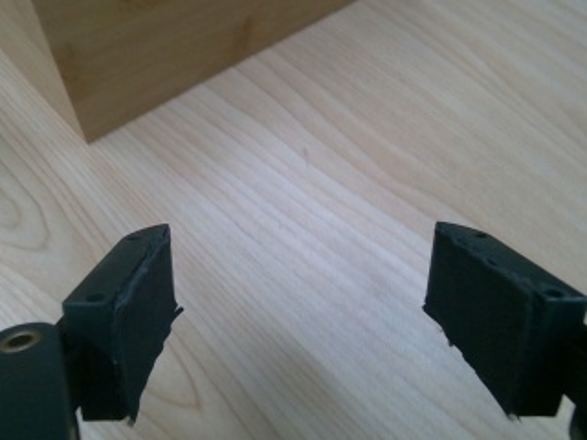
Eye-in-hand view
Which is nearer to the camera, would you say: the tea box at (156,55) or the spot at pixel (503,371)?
the spot at pixel (503,371)
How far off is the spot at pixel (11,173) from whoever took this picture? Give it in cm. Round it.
14 cm
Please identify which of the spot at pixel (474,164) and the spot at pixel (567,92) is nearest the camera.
the spot at pixel (474,164)
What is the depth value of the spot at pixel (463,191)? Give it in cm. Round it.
18 cm
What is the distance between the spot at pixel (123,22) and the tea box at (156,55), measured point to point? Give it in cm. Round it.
2 cm
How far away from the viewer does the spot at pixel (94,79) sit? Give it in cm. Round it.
14 cm
